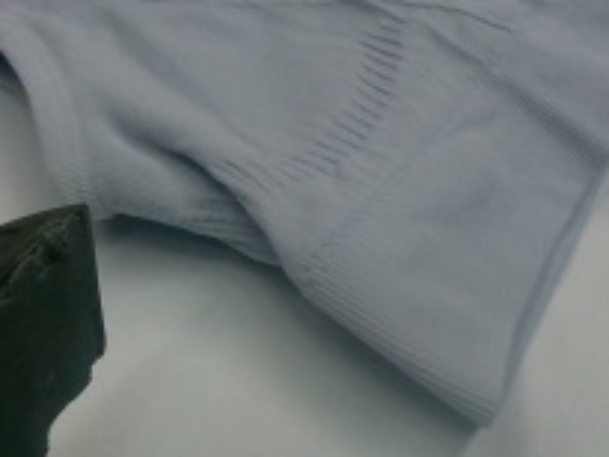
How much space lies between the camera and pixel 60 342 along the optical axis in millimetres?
82

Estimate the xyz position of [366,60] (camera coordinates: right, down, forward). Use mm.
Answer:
(23, -62, 236)

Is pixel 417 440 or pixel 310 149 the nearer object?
pixel 417 440

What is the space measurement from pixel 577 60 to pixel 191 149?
154 millimetres

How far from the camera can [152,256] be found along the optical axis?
21.5 cm

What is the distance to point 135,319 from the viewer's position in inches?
7.73

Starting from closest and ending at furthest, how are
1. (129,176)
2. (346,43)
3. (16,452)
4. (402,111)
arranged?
1. (16,452)
2. (129,176)
3. (402,111)
4. (346,43)

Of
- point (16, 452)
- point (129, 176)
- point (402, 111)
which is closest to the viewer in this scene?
point (16, 452)

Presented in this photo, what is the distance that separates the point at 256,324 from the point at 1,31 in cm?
14.9

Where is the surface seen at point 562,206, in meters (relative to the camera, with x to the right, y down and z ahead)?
(0.092, -0.008, 0.223)

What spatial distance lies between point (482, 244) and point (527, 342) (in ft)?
0.105

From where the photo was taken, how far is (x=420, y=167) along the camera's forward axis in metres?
0.205

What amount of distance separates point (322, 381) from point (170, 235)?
76 millimetres

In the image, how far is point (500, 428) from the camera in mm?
167

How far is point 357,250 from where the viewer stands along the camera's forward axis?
0.172m

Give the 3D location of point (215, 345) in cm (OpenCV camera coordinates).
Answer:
(-2.5, 3.4, 18.9)

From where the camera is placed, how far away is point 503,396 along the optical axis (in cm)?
17.3

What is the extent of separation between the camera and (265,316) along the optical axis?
19.7 centimetres

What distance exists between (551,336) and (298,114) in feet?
0.355

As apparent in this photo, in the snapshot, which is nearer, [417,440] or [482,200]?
[417,440]

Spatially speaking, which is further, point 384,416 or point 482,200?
point 482,200

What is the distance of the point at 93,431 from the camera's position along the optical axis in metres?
0.170

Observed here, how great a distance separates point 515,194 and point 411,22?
8.0cm
